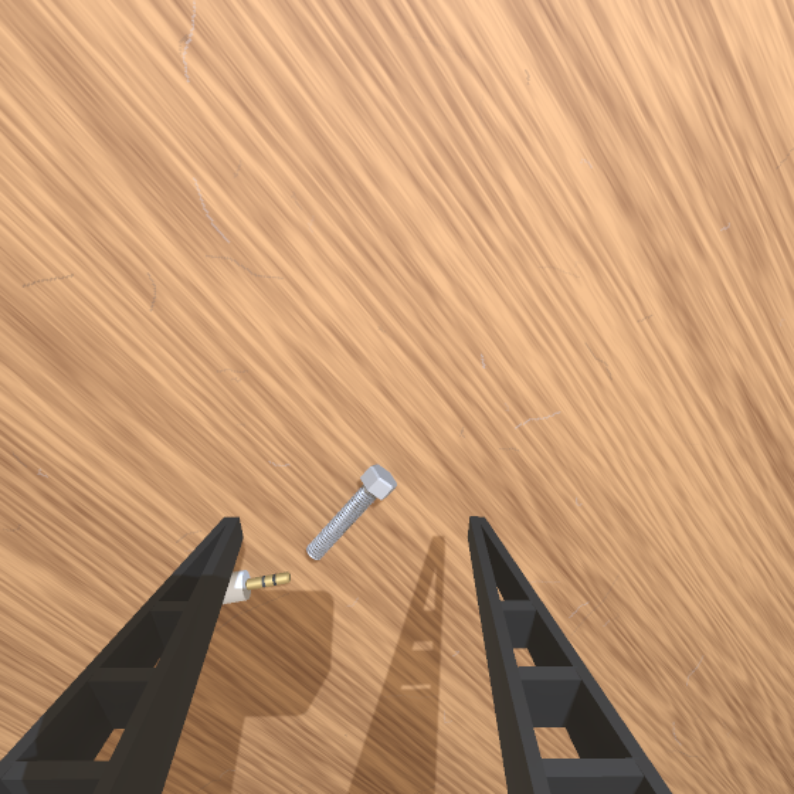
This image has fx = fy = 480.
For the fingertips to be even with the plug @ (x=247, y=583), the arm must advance 10 mm.
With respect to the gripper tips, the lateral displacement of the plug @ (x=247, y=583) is 36 mm left.
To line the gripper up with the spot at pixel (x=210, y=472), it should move 45 mm left and 2 mm up.
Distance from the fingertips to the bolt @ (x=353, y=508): 18 mm.
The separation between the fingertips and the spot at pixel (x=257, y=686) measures 94 mm.
